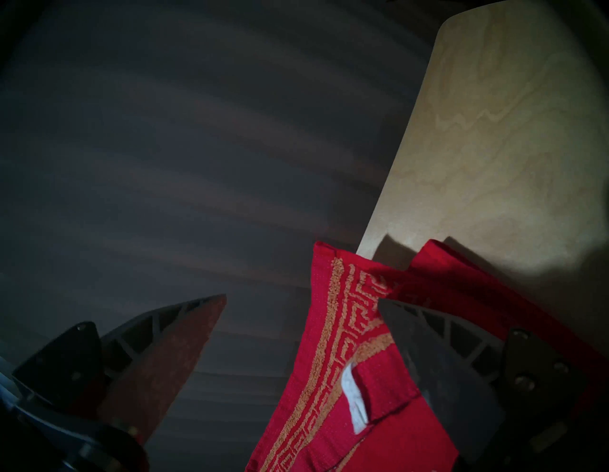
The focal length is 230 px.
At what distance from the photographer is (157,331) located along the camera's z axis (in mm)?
68

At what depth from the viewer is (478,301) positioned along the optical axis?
109 mm

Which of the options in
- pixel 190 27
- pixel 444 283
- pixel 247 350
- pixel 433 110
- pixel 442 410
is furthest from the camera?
pixel 247 350

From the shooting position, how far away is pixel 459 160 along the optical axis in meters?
0.157

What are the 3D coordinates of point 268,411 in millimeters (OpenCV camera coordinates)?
(-166, 899, 1073)

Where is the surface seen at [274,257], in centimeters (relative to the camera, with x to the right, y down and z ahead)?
(-9.5, 8.2, 80.9)

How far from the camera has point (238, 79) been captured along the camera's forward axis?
22.88 inches

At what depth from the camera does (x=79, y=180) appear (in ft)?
1.836

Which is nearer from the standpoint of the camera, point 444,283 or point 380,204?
point 444,283

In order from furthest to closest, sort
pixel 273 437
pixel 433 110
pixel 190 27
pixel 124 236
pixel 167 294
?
pixel 167 294 → pixel 124 236 → pixel 190 27 → pixel 273 437 → pixel 433 110

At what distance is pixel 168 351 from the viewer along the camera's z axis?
68 mm

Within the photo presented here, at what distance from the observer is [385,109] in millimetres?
711

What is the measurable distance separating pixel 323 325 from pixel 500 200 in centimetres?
16.5

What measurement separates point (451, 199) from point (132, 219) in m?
0.776

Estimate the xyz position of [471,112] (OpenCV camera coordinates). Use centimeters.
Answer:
(12.9, -9.2, 15.3)

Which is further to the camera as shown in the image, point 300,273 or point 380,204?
point 300,273

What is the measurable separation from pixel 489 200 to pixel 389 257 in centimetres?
9.3

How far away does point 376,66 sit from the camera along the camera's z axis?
2.136 ft

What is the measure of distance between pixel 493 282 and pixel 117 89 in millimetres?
821

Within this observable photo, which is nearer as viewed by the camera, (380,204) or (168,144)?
(380,204)

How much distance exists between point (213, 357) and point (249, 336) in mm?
176

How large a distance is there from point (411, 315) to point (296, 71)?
71.7 centimetres

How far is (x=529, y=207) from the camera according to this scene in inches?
4.22
